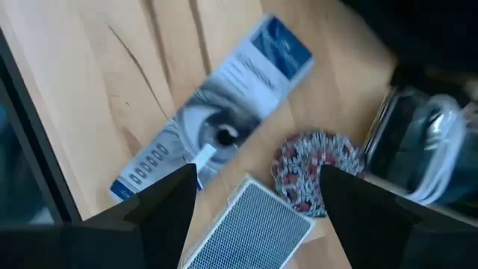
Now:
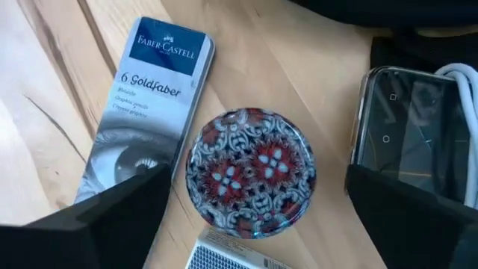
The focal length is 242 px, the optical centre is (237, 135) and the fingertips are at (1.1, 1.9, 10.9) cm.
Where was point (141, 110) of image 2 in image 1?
[243, 88]
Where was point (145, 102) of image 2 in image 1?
[248, 84]
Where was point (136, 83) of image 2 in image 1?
[247, 66]
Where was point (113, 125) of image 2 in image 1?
[216, 90]
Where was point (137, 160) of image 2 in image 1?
[222, 124]
